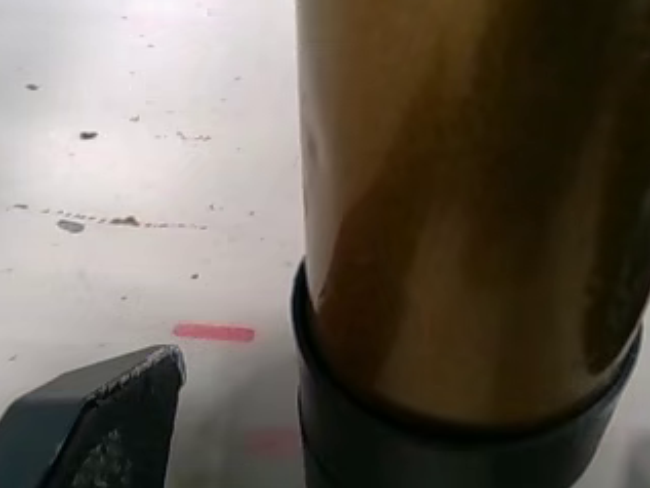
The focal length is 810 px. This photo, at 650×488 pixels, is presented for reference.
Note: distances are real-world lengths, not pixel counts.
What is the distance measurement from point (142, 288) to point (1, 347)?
0.021m

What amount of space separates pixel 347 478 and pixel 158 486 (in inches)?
1.19

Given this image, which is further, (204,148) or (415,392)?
(204,148)

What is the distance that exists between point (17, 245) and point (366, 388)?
0.257 ft

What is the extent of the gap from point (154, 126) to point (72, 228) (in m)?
0.027

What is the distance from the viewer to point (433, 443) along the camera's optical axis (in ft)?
0.221

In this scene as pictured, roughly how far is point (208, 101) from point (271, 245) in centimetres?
3.8

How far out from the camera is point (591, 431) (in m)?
0.071

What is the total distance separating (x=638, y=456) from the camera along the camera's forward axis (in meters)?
0.101

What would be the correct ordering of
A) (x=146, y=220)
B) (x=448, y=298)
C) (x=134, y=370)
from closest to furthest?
(x=448, y=298) → (x=134, y=370) → (x=146, y=220)

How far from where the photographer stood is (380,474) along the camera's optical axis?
71 millimetres

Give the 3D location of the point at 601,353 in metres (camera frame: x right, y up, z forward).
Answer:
(0.022, -0.009, 0.063)

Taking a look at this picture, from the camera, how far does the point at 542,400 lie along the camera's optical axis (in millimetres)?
65

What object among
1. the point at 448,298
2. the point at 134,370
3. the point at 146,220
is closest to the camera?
the point at 448,298

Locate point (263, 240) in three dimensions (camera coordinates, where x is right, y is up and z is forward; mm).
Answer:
(-10, 1, 128)

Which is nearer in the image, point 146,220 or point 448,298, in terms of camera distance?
point 448,298

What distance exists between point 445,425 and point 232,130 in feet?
0.299

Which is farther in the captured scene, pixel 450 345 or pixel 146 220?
pixel 146 220

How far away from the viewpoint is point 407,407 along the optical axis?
66 mm

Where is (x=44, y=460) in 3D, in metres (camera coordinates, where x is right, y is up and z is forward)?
(-0.023, -0.018, 0.067)

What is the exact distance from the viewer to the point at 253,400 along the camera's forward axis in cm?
10.7

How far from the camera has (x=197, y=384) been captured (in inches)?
4.30

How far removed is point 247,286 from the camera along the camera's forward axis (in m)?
0.122
